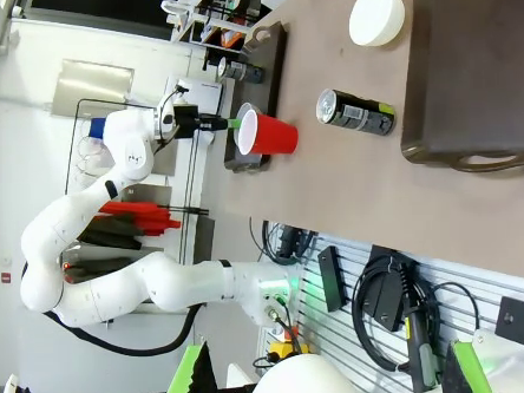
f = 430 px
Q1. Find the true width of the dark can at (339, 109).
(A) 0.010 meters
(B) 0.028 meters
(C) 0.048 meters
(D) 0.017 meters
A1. C

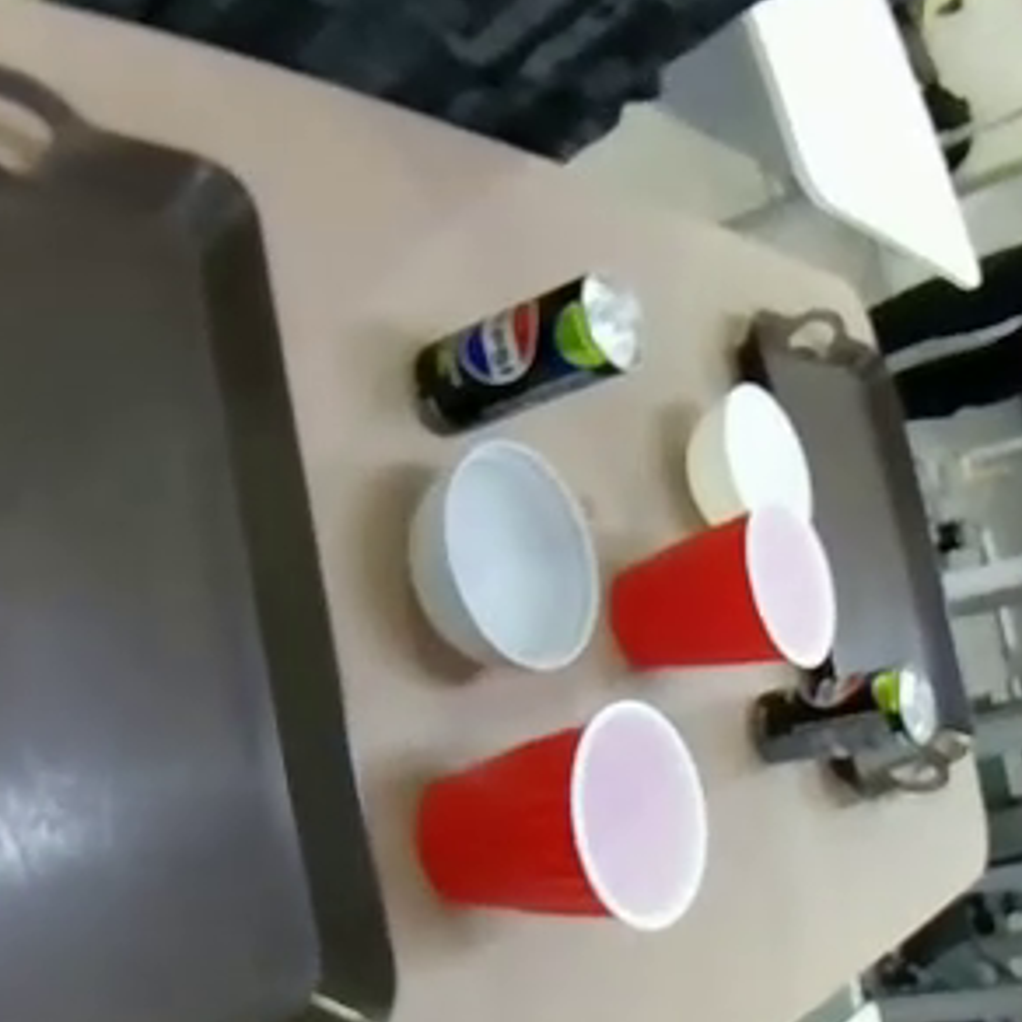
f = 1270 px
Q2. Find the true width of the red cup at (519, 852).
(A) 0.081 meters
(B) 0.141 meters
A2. A

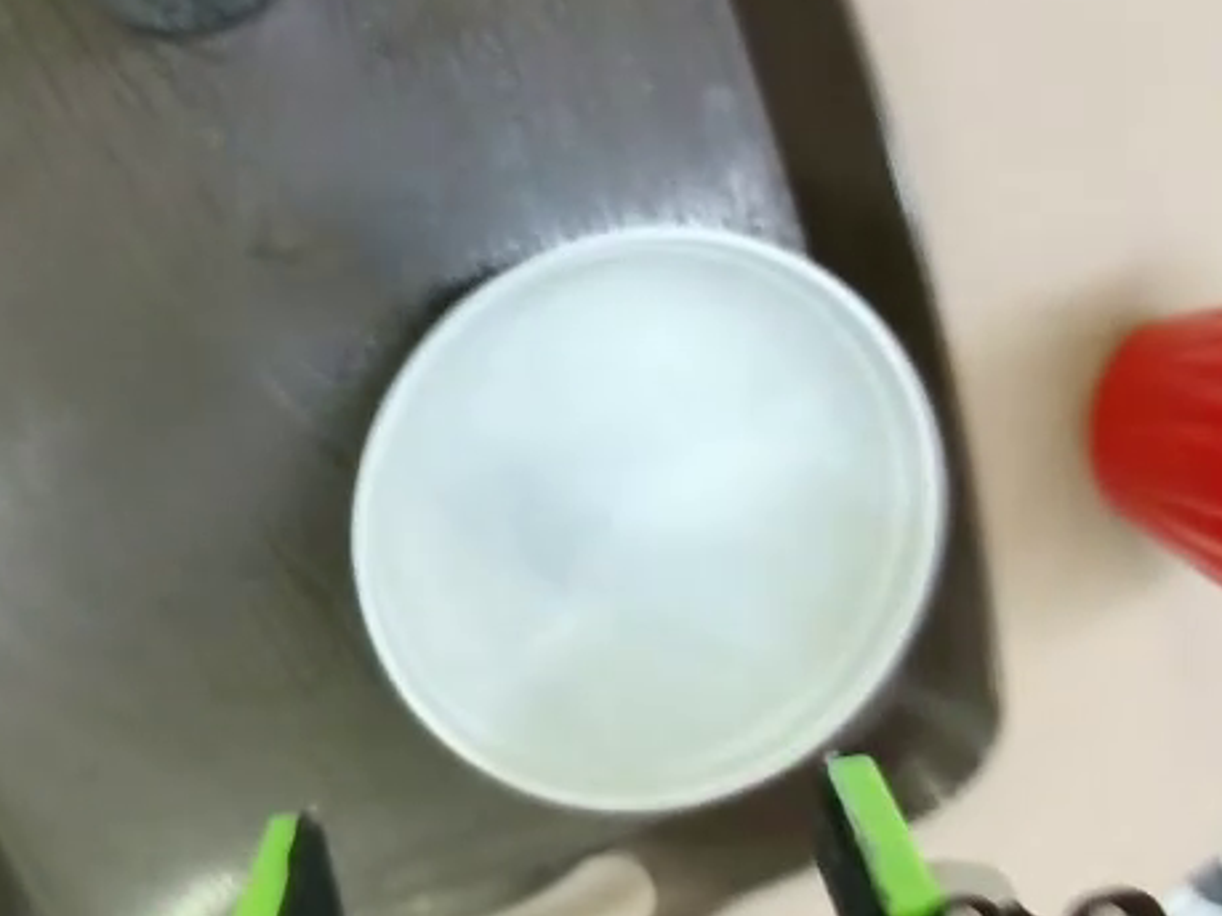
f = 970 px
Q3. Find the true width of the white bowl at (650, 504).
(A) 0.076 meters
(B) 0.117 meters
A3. B

